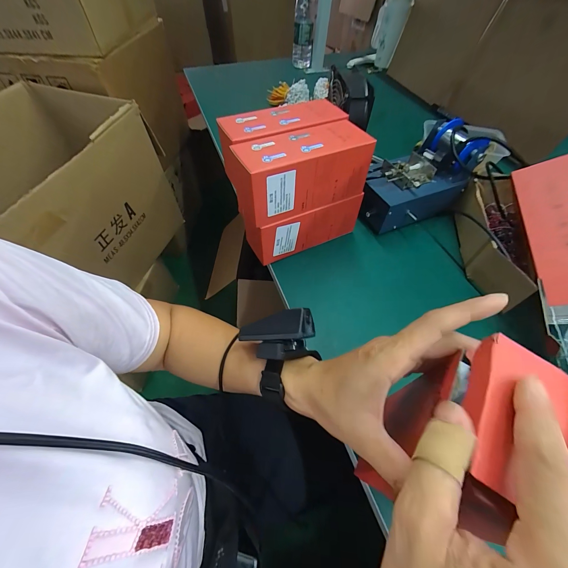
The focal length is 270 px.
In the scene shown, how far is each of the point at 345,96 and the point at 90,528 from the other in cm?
67.6

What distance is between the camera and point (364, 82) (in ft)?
1.797

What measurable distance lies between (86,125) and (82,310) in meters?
0.823

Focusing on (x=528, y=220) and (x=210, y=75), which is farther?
(x=210, y=75)

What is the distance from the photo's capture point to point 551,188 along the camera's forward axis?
367 millimetres

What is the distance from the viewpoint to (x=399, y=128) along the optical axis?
0.773m

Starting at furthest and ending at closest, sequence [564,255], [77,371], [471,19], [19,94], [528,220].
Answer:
[19,94], [471,19], [528,220], [564,255], [77,371]

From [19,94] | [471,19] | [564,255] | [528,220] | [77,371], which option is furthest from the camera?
[19,94]

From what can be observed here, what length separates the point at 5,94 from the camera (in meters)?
0.727

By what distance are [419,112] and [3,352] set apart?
0.968 meters

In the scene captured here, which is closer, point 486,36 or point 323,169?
point 323,169

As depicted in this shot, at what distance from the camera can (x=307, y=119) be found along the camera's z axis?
38.6 cm

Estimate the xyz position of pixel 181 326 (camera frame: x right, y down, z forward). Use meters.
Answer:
(-0.127, 0.052, 0.330)

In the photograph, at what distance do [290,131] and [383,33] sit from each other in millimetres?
856

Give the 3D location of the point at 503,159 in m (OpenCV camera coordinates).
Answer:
(0.458, -0.260, 0.555)

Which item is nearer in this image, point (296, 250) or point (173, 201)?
point (296, 250)

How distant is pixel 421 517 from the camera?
0.111 metres

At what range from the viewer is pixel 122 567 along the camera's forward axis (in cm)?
15.6

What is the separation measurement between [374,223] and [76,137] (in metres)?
0.873

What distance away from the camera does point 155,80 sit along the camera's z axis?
100.5 centimetres

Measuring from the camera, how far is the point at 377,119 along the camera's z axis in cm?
78.5

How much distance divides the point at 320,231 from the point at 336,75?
1.301 feet

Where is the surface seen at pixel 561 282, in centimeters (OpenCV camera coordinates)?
(33.6, -0.1, 32.2)
